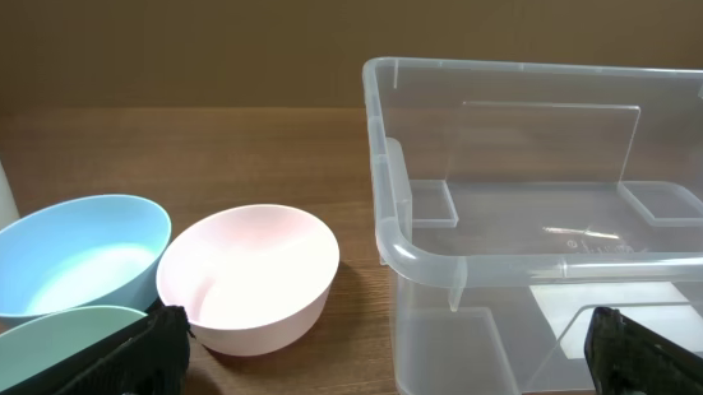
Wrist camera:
[request] What direction, left or right, puts the gripper in line with the container at (583, 185)?
[reply] right
[request] need to line the fingers up with the light blue bowl at (73, 256), which way, left or right?
[reply] left
[request] Determine if the pink bowl at (249, 264) is positioned left of the end effector.
[reply] yes
[request] Is the pink bowl at (249, 264) beyond where the jaws end up after a 10 centimetres advance along their pointing direction?
[reply] yes
[request] find the forward offset of the container at (583, 185) from the fingertips along the gripper's axis
Measure in centimetres.
[reply] around 34.3 centimetres
